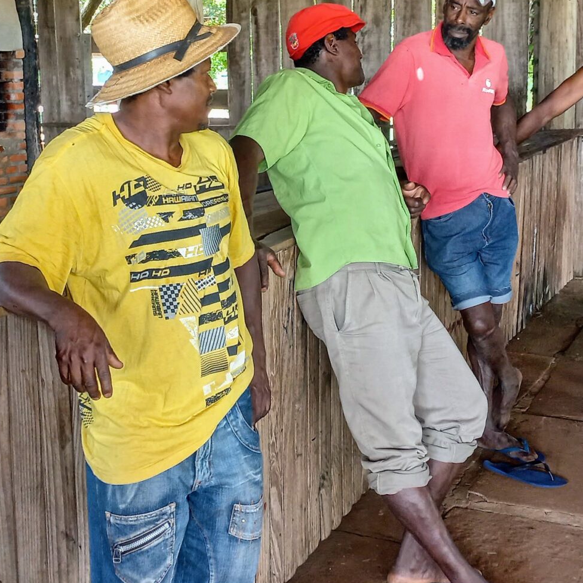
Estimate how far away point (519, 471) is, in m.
3.843
